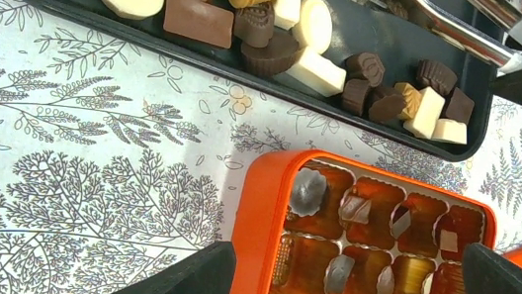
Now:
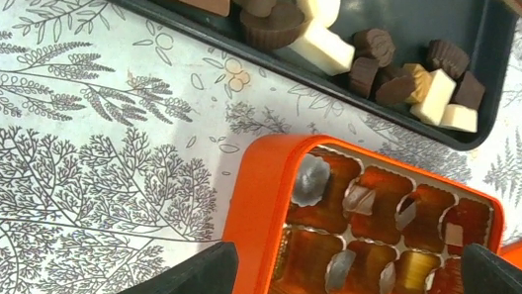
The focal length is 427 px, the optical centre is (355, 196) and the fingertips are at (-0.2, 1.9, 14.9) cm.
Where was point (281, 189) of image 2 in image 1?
[279, 200]
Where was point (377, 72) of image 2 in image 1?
[368, 92]
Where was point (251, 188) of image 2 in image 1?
[253, 200]
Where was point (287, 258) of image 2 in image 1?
[290, 266]
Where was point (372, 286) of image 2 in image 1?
[370, 290]
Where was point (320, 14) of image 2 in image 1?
[313, 42]
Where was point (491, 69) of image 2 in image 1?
[480, 85]
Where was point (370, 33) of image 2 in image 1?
[361, 57]
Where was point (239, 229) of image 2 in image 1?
[244, 237]
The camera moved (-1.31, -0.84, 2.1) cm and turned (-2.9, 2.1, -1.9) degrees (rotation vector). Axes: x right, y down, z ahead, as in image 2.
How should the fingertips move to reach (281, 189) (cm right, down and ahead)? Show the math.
In image 1: (279, 200)
Lens distortion: small
Without the rotation = (279, 200) rotated by (2.9, -2.1, 1.9) degrees = (263, 176)
Disparity in x = 263 - 281 = -18 px
Pixels from centre = 263 - 355 = -92 px
Depth = (focal length · move right - pixels from centre · move ahead) / disparity = (427 · (-1.31) - (-92) · 2.1) / (-18) = (-559.37 - (-193.2)) / (-18) = -366.17 / (-18) = 20.3 cm
Right of the camera = (x - centre x) · depth / focal length = (281 - 355) · 20.3 / 427 = -3.5 cm
Down from the camera = (y - centre y) · depth / focal length = (189 - 196) · 20.3 / 427 = -0.3 cm
Offset = (right, down, depth) - fingertips = (-3.5, -0.3, 20.3) - (-0.2, 1.9, 14.9) = (-3.3, -2.2, 5.4) cm
Would closing now pinch that exact spot? no
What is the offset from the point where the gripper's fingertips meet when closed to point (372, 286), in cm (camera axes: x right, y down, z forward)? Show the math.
In image 1: (370, 290)
Lens distortion: small
Without the rotation = (370, 290) rotated by (2.9, -2.1, 1.9) degrees = (352, 268)
Disparity in x = 352 - 372 = -20 px
Pixels from centre = 352 - 355 = -3 px
Depth = (focal length · move right - pixels from centre · move ahead) / disparity = (427 · (-1.31) - (-3) · 2.1) / (-20) = (-559.37 - (-6.3)) / (-20) = -553.07 / (-20) = 27.7 cm
Right of the camera = (x - centre x) · depth / focal length = (372 - 355) · 27.7 / 427 = 1.1 cm
Down from the camera = (y - centre y) · depth / focal length = (286 - 196) · 27.7 / 427 = 5.8 cm
Offset = (right, down, depth) - fingertips = (1.1, 5.8, 27.7) - (-0.2, 1.9, 14.9) = (1.3, 3.9, 12.8) cm
Would closing now pinch that exact spot? no
